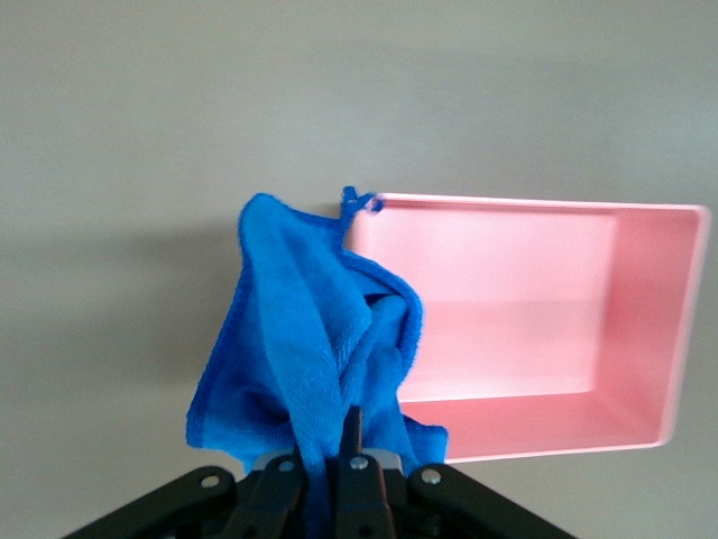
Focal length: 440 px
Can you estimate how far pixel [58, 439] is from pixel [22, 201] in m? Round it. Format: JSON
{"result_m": 0.23}
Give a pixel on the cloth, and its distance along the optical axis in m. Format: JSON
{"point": [302, 348], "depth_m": 0.14}
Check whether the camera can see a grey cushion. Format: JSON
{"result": false}
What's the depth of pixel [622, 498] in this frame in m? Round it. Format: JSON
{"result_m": 0.56}
